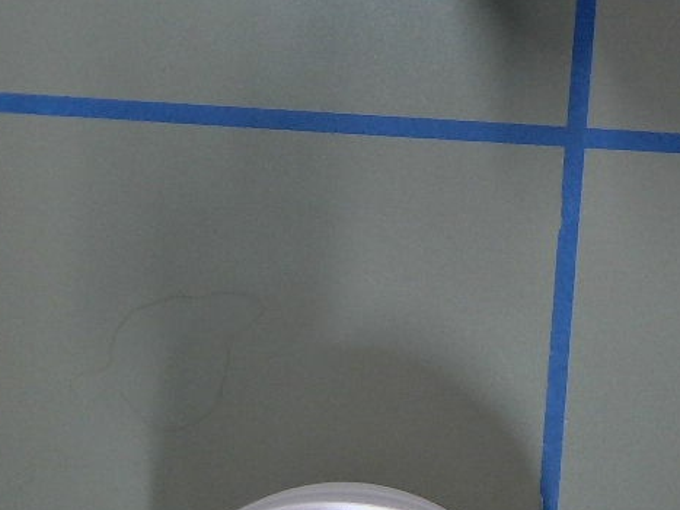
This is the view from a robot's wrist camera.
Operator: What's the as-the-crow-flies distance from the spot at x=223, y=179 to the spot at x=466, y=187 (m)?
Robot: 0.122
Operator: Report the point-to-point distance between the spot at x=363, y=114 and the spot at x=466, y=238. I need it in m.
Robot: 0.081
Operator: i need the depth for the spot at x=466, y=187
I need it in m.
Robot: 0.333
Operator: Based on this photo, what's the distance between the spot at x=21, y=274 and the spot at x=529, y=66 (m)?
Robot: 0.277
